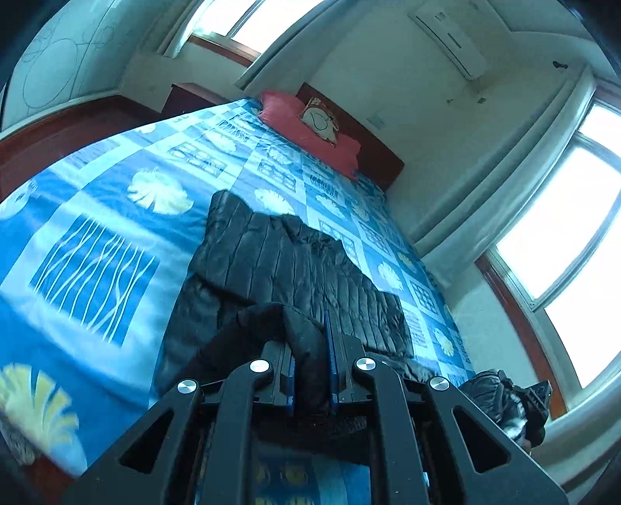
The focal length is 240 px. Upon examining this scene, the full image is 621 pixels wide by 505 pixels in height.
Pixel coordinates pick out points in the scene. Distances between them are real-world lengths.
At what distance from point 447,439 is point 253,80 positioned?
6.396 ft

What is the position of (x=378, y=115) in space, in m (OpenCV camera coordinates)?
(0.540, -1.200, 1.686)

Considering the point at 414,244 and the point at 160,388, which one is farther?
the point at 414,244

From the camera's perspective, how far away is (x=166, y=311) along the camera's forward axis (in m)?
0.246

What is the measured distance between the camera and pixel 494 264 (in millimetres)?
935

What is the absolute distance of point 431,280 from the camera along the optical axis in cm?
114.3

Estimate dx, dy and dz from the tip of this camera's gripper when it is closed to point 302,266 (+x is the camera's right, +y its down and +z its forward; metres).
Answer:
(-0.022, -0.019, 0.315)

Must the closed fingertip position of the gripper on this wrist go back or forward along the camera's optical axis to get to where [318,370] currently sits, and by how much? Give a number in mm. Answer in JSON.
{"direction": "back", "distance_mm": 38}

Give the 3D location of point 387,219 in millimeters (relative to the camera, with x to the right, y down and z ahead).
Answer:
(480, -257, 1496)

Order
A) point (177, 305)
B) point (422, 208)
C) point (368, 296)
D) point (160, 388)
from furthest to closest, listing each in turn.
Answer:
point (422, 208), point (368, 296), point (177, 305), point (160, 388)

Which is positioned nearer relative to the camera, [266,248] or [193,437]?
[193,437]

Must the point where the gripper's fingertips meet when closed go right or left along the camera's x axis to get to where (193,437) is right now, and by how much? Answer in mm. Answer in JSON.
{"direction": "left", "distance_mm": 35}

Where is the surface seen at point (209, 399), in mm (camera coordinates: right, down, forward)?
(-35, 46, 62)

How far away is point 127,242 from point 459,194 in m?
1.430

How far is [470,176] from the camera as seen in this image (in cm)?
107.8

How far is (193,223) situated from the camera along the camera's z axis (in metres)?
0.376

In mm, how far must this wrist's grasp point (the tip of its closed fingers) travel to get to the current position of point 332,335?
32

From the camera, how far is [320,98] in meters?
1.529

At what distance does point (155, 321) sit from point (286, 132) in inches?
54.32

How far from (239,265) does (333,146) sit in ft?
4.664

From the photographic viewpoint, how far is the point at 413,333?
0.663 meters

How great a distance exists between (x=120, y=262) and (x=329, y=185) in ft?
3.318

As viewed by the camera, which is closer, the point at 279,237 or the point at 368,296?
the point at 279,237

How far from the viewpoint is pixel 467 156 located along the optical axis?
4.193 ft

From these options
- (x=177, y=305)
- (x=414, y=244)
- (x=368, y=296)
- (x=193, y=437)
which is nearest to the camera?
(x=193, y=437)

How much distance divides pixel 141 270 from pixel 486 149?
1801 mm

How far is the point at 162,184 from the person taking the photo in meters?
0.379
